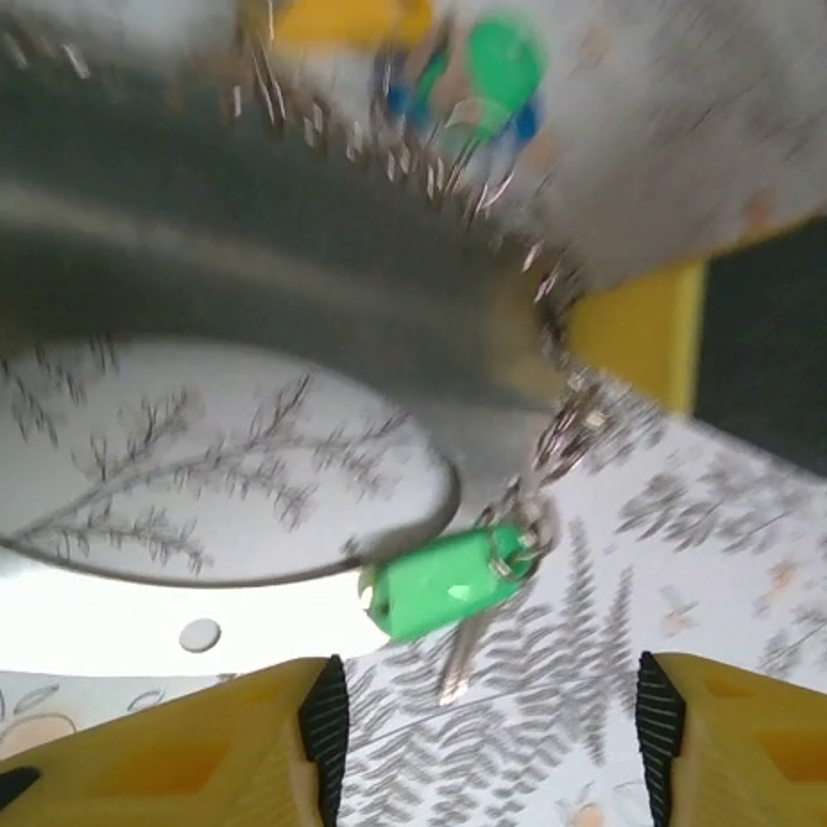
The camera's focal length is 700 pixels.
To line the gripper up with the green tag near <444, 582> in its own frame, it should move 11 mm left and 39 mm down.
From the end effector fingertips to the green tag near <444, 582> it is 82 mm.
